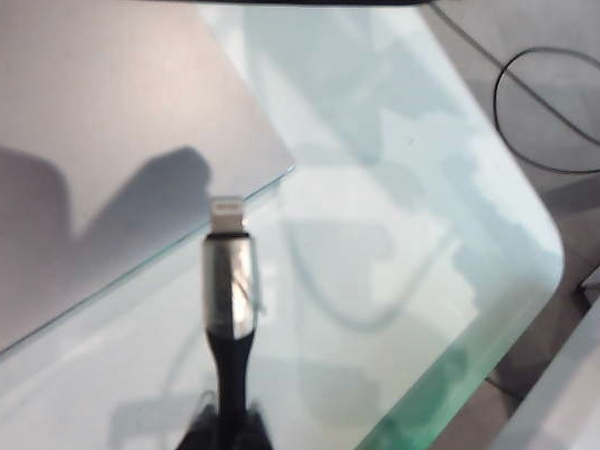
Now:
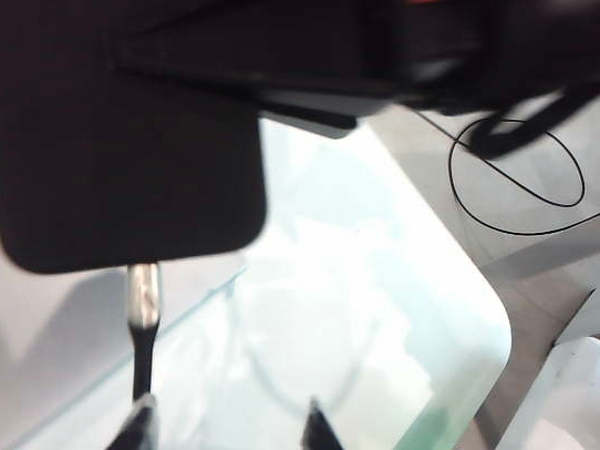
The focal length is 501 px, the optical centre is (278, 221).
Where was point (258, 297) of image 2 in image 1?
[306, 201]
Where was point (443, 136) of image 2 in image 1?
[490, 65]
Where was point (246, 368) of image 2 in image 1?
[290, 271]
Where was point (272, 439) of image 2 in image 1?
[314, 343]
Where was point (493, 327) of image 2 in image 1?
[545, 254]
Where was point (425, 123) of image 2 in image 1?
[472, 49]
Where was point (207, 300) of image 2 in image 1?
[254, 198]
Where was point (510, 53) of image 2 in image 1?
moved
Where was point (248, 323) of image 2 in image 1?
[295, 226]
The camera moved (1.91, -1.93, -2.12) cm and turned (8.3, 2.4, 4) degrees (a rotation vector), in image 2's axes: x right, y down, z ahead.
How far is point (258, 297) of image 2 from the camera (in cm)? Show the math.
In image 1: (306, 201)
Lens distortion: small
With the camera's turn undone = (306, 201) rotated by (-8.3, -2.4, -4) degrees = (286, 273)
Disparity in x = 286 − 258 = 28 px
Pixels from centre = 286 − 278 = 8 px
Depth = (focal length × move right − pixels from centre × move ahead) ÷ disparity = (501 × 1.91 − 8 × (-2.12)) ÷ 28 = (956.91 − (-16.96)) ÷ 28 = 973.87 ÷ 28 = 34.8 cm
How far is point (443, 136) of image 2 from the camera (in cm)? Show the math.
In image 1: (490, 65)
Lens distortion: small
With the camera's turn undone = (490, 65) rotated by (-8.3, -2.4, -4) degrees = (451, 131)
Disparity in x = 451 − 443 = 8 px, too small to triangulate
Depth by eye ≈ 156.1 cm
